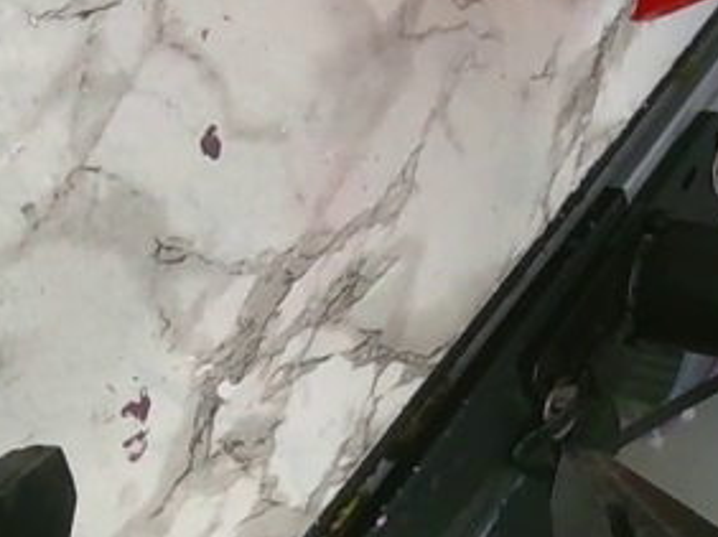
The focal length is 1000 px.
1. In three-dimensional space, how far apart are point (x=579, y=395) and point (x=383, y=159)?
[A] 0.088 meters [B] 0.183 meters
B
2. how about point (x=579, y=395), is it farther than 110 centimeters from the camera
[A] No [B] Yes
A
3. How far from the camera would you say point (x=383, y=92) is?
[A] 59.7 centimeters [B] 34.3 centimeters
B
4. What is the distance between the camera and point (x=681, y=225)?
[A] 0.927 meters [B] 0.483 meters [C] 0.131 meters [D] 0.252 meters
B
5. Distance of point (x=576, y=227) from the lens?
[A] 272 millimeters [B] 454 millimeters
B
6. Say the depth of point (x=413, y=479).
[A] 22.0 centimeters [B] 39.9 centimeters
B
